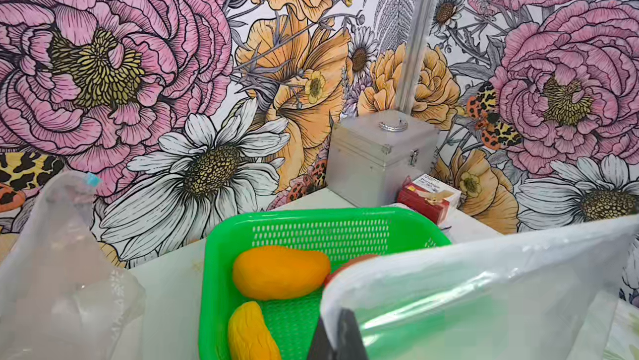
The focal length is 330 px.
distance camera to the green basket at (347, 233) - 22.9 in
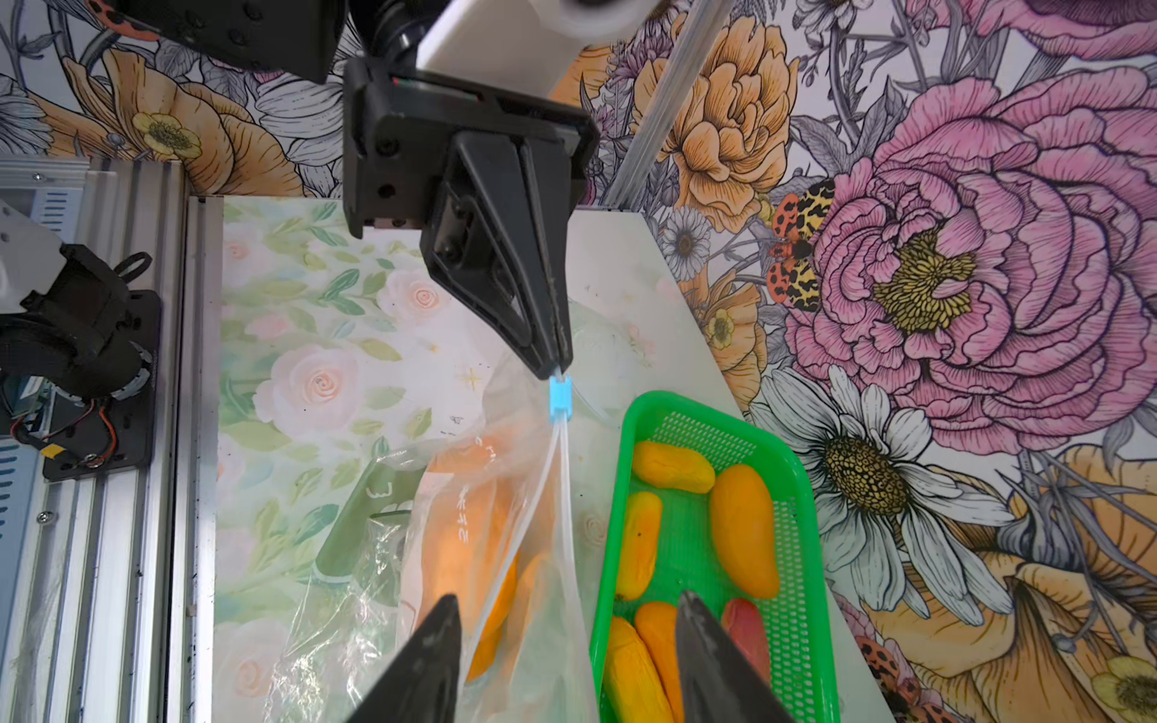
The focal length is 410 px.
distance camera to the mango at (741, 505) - 20.2 in
